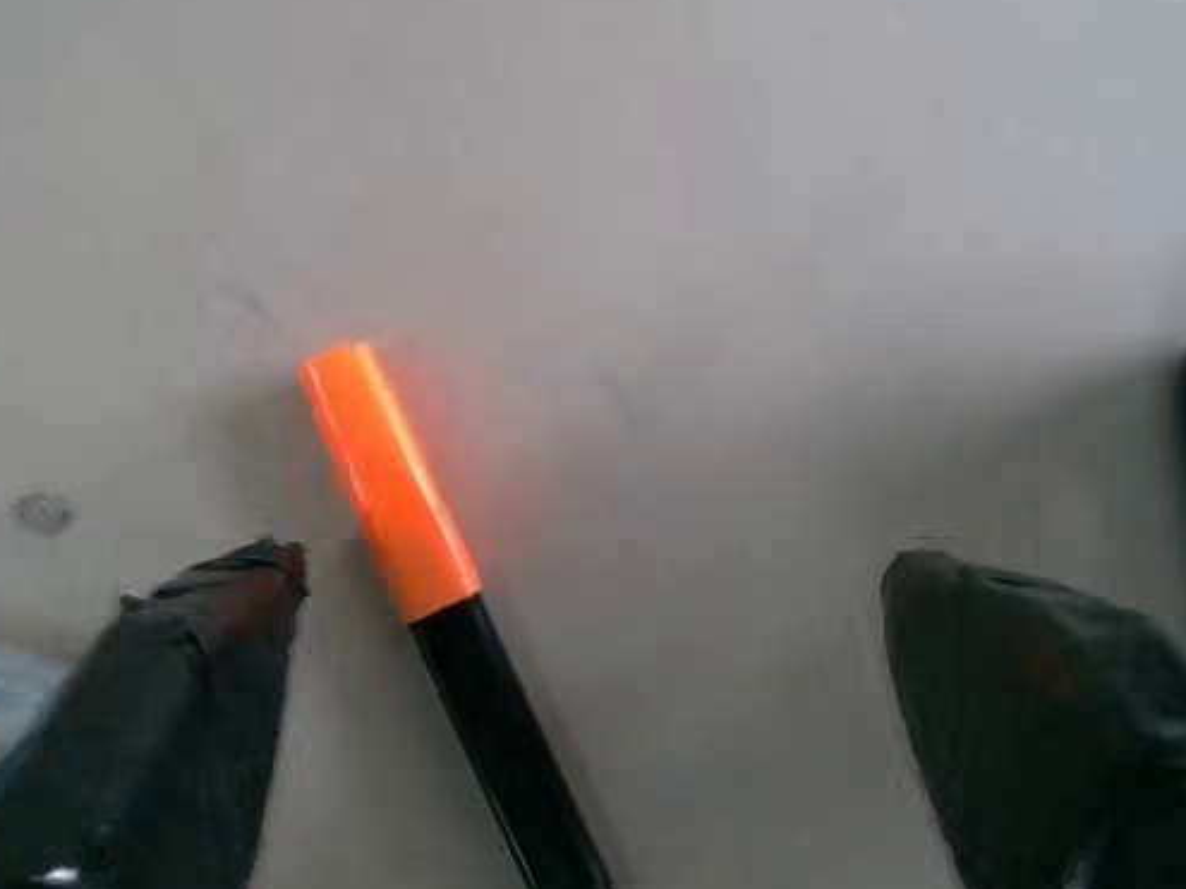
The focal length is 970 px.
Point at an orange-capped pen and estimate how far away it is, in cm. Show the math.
Location: (456, 621)
Endpoints: (456, 735), (531, 703)
Span in pixels = sqrt((531 - 456)^2 + (735 - 703)^2) = 82 px
Physical span ≈ 1.0 cm
Depth = focal length * physical span / span in pixels = 970 * 1.0 / 82 = 11.8 cm
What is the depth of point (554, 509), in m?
0.13
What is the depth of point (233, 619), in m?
0.08
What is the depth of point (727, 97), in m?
0.14
